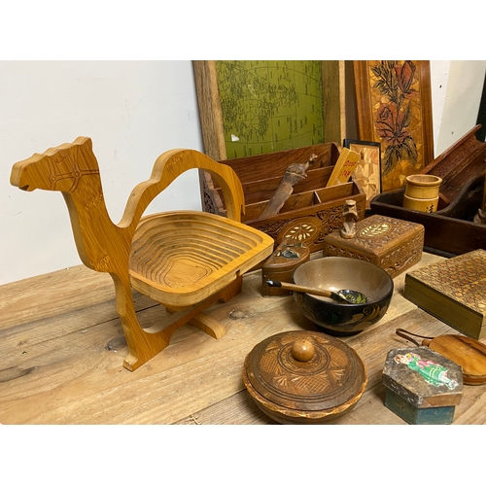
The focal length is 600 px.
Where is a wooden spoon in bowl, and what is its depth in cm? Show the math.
Location: (323, 292)
Edges: (266, 282), (366, 299)
Size in the image = sqrt((366 - 266)^2 + (299 - 282)^2) = 101 px
Actual size: about 14.8 cm
Distance = focal length * actual size / size in the image = 600 * 14.8 / 101 = 87.9 cm
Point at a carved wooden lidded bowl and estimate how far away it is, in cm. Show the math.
Location: (304, 377)
Edges: (243, 373), (366, 381)
Size in the image = sqrt((366 - 243)^2 + (381 - 373)^2) = 123 px
Actual size: about 15.0 cm
Distance = focal length * actual size / size in the image = 600 * 15.0 / 123 = 73.2 cm
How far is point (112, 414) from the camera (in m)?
0.76
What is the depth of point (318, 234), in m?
1.05
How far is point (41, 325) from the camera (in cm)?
92.1
